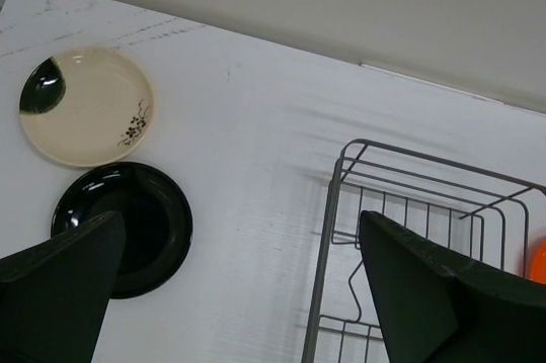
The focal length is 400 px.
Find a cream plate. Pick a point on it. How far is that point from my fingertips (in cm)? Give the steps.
Where the fingertips would meet: pixel (238, 219), depth ≈ 14.9 cm
Cream plate: pixel (85, 105), depth ≈ 47.3 cm
Forward = object depth - fingertip depth = 47.3 - 14.9 = 32.4 cm
Right of the fingertips ≈ -19.6 cm
Down from the fingertips ≈ -10.1 cm
Total distance = sqrt(forward^2 + right^2 + down^2) = sqrt(32.4^2 + (-19.6)^2 + (-10.1)^2) = 39.2 cm
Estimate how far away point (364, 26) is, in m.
0.499
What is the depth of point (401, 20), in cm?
47.5
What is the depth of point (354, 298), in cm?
47.0
